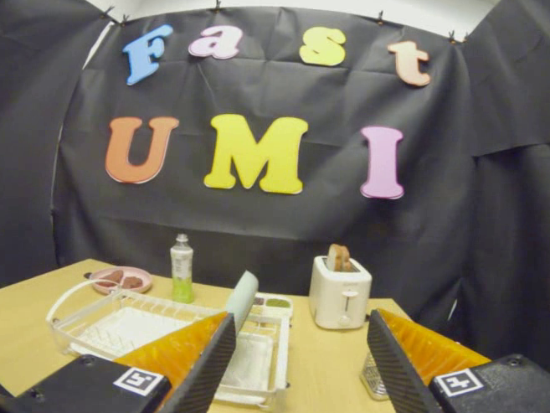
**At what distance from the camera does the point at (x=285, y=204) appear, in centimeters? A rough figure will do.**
92 centimeters

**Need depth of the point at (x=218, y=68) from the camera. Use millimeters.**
921 millimeters

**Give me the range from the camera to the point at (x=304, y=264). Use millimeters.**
915 millimeters

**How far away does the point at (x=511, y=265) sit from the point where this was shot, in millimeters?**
594 millimeters

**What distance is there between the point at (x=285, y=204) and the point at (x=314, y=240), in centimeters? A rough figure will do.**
17 centimeters

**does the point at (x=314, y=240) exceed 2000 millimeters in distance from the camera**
no

